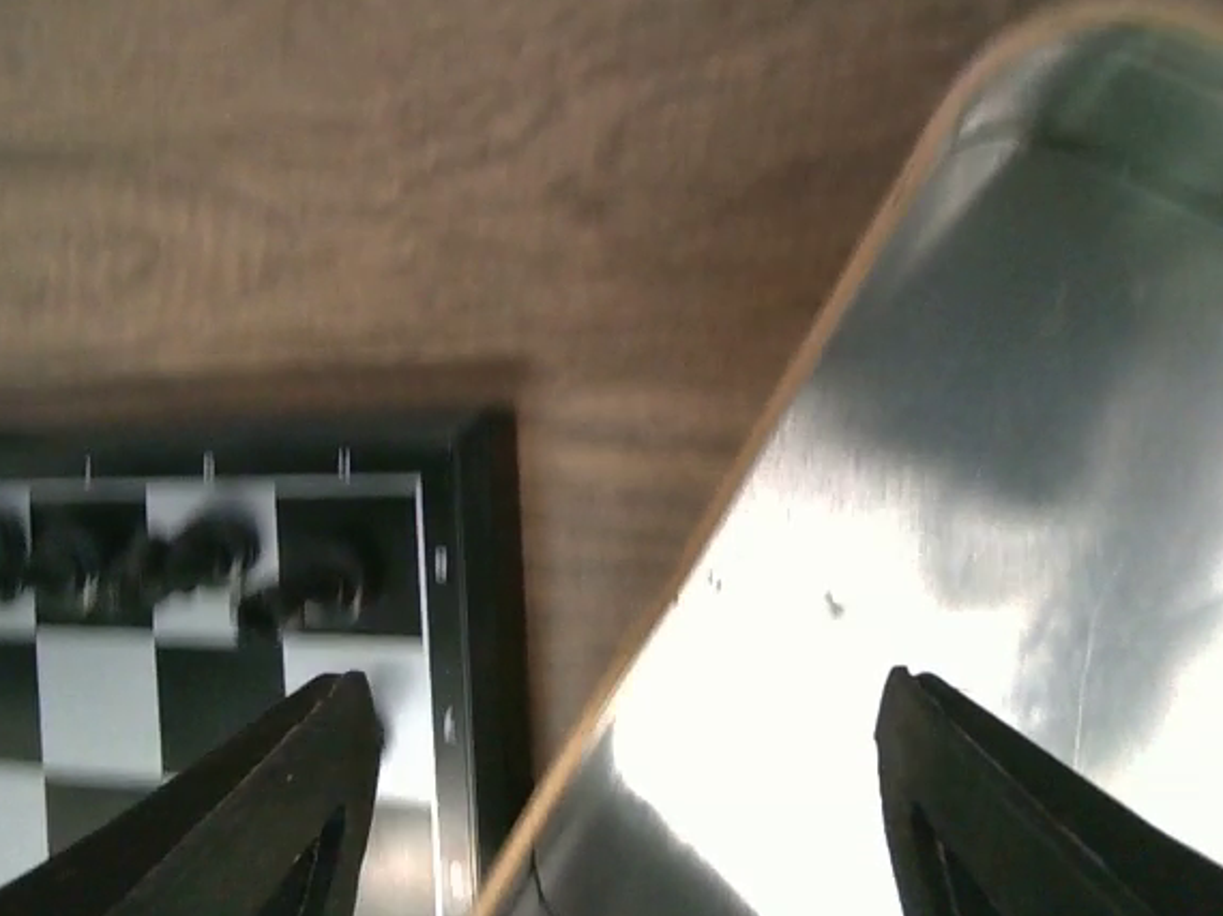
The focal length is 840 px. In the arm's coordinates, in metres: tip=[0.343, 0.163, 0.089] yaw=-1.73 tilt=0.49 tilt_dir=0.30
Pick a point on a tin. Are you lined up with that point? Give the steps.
Tin: pixel (1045, 445)
Where the gripper would land: (710, 594)
Error right in the image: about 0.062 m
Error up in the image: about 0.030 m
Image right, in the arm's axes = (cos(yaw), sin(yaw)) = (cos(-1.73), sin(-1.73)) = (-0.159, -0.987)
Image up, in the arm's axes = (-sin(yaw), cos(yaw)) = (0.987, -0.159)
Move = error right * image right + error up * image up = 0.062 * (-0.159, -0.987) + 0.030 * (0.987, -0.159) = (0.020, -0.066) m
Goal = tip + move = (0.343, 0.163) + (0.020, -0.066) = (0.363, 0.097) m
Length of the move = sqrt(0.020^2 + (-0.066)^2) = 0.069 m
Lined up (within 0.02 m)? 0.069 >= 0.02, so no
